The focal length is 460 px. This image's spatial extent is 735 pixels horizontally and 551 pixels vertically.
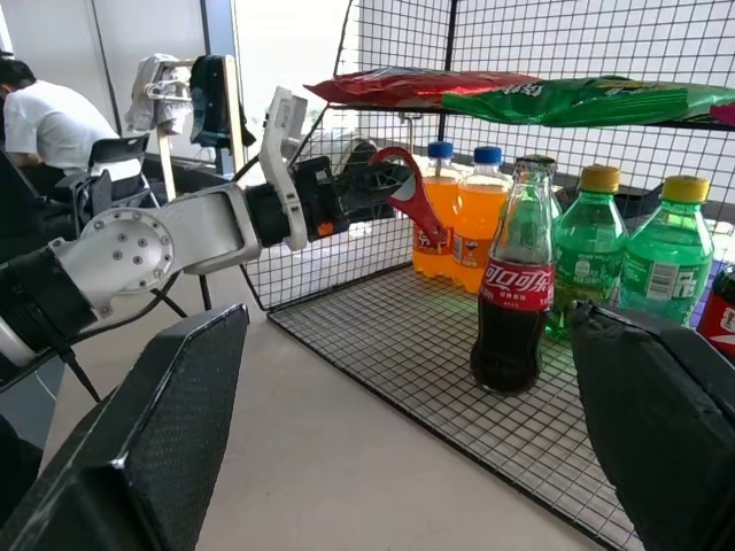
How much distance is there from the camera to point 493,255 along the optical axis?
0.333 metres

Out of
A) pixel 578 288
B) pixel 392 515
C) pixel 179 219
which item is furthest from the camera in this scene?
pixel 578 288

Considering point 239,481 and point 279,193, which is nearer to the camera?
point 239,481

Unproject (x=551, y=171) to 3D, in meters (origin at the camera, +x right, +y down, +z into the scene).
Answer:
(0.131, -0.071, 0.314)

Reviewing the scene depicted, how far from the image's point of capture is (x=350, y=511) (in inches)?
10.15

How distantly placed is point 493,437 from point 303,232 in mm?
200

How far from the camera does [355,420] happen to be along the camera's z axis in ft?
1.069

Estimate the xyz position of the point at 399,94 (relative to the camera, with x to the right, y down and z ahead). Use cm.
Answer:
(2.7, -13.6, 34.3)

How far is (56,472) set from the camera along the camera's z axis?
2.14 inches

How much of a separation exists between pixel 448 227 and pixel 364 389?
235 mm

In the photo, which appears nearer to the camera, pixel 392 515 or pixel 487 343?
pixel 392 515

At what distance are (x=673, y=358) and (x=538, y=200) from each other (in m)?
0.269

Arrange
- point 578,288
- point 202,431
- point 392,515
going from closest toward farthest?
1. point 202,431
2. point 392,515
3. point 578,288

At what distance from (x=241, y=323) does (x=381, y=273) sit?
0.462m

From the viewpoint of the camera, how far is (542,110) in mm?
267

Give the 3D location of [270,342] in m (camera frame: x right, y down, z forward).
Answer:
(-0.087, 0.065, 0.420)

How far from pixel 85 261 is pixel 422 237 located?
1.158 feet

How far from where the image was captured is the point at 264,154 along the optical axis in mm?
331

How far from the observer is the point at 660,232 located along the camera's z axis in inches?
13.57

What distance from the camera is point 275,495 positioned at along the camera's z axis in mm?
268

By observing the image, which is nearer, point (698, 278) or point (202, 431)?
point (202, 431)

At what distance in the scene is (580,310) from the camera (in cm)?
9.4

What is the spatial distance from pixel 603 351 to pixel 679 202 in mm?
324
